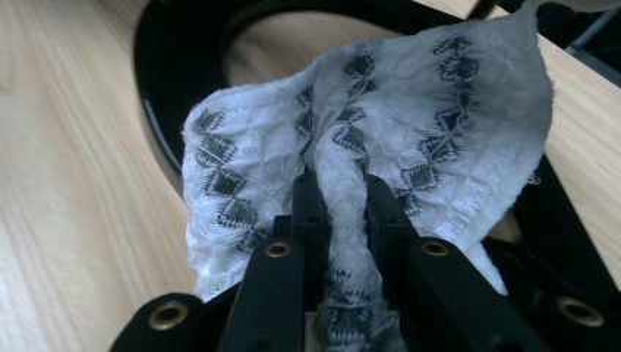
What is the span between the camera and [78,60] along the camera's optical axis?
0.146 meters

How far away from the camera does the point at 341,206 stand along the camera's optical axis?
8.4 centimetres

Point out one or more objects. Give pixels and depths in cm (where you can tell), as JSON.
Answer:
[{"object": "white patterned cloth", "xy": [440, 110], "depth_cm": 10.2}, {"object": "black base ring", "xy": [157, 66]}]

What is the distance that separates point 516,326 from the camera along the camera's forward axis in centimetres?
4.8

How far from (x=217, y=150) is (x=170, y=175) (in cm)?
4.3

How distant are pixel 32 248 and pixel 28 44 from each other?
0.338ft

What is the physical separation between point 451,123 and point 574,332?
65 millimetres

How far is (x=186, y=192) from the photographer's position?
3.60 inches

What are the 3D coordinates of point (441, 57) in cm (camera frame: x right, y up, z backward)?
(4.1, 3.6, -9.8)

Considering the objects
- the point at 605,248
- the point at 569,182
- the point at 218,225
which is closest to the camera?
the point at 218,225

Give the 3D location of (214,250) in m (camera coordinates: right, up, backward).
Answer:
(-0.025, -0.020, -0.085)

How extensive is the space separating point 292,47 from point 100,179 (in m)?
0.139

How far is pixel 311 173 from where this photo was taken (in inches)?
3.81

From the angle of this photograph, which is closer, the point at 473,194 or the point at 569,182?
the point at 473,194

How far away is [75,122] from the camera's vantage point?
12.7 centimetres

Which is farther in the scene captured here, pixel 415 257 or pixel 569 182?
pixel 569 182

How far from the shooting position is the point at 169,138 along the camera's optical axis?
0.124 meters

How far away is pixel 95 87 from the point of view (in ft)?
0.460
